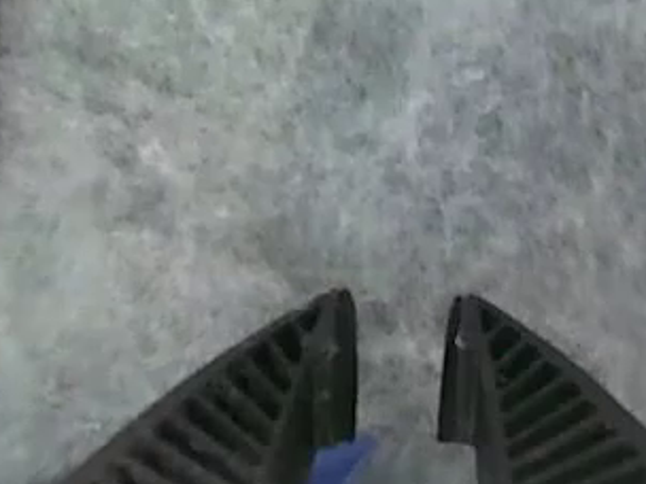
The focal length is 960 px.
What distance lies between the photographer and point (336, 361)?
0.117 metres

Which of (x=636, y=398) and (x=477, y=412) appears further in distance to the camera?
(x=636, y=398)

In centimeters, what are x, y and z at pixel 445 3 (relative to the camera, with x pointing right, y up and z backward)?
(1.8, 3.5, -13.7)

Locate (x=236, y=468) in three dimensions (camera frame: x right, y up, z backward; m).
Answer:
(-0.008, -0.022, -0.098)

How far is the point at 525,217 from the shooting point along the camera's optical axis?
14.0cm

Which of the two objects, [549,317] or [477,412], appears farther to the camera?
[549,317]

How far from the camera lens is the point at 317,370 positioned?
11.5 cm

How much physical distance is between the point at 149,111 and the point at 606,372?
77 mm

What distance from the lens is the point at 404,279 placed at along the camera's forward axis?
13.8 centimetres

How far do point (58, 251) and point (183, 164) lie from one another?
20 mm

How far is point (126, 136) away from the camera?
0.438ft

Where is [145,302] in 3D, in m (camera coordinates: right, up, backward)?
(-0.024, -0.008, -0.135)

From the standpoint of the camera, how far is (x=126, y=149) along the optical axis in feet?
0.438

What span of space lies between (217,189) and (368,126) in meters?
0.023

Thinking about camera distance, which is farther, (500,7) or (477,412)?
(500,7)

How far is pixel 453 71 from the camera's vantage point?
0.451 ft

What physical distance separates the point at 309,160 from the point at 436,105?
20mm

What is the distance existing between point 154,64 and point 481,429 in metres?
0.066

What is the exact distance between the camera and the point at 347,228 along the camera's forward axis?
0.449 ft

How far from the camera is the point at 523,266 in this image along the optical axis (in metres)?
0.140

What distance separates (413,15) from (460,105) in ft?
0.048
